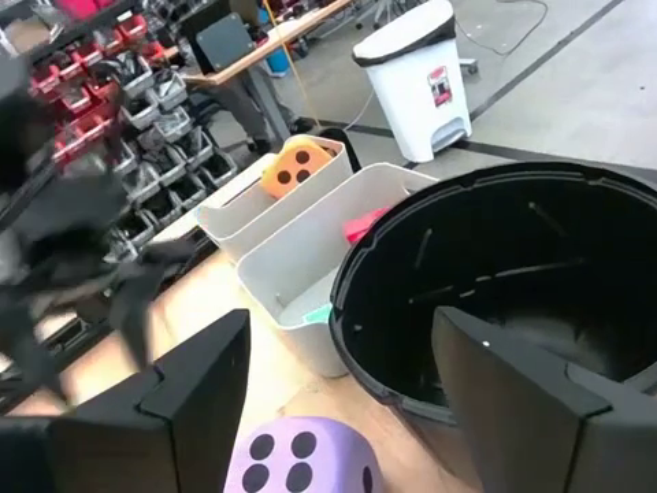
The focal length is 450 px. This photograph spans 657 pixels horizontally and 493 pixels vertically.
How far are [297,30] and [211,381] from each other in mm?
2266

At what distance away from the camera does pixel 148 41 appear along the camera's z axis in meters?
1.959

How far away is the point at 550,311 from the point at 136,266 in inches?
11.81

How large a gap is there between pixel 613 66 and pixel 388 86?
1153mm

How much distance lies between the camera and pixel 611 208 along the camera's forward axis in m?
0.256

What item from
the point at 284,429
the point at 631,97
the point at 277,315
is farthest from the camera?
the point at 631,97

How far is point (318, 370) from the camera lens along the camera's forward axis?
38.3cm

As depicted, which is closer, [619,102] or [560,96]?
[619,102]

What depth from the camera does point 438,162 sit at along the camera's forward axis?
219.9 centimetres

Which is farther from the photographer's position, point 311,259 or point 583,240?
point 311,259

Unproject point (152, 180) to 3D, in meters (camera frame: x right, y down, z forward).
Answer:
(-0.844, -0.318, 2.059)

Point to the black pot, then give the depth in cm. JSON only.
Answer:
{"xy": [530, 289], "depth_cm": 32.9}

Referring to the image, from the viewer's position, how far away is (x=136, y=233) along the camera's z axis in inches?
82.68

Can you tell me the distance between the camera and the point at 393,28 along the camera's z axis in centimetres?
201.8

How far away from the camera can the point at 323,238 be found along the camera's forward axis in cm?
48.0

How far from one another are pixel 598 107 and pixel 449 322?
2.329 meters

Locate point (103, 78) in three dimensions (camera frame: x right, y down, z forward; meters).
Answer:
(-0.998, -0.743, 1.883)

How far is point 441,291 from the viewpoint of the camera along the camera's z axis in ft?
1.106
